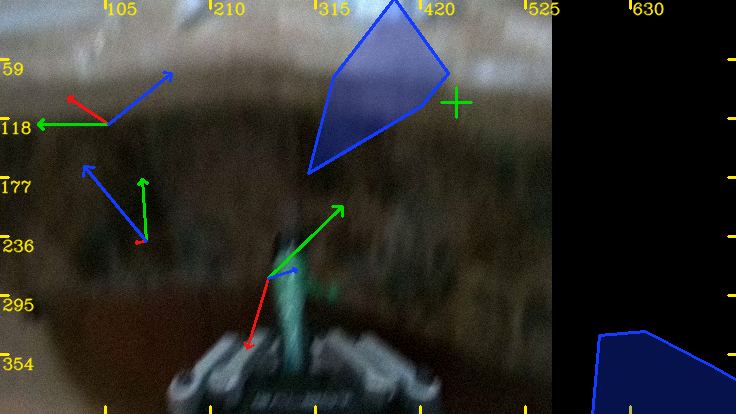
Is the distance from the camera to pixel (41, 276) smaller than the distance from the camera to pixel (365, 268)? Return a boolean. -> False
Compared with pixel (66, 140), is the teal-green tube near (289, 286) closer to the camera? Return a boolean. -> True
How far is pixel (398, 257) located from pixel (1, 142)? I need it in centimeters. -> I get 37.6 centimeters.
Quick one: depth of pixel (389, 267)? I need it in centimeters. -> Pixel (389, 267) sits about 34.1 centimeters away.
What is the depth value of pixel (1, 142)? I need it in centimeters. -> It's about 32.5 centimeters away.
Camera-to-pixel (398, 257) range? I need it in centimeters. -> 33.3 centimeters from the camera.
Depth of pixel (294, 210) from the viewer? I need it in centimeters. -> 36.4 centimeters from the camera.
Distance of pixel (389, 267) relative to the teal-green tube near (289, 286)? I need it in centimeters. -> Just about 15.7 centimeters.
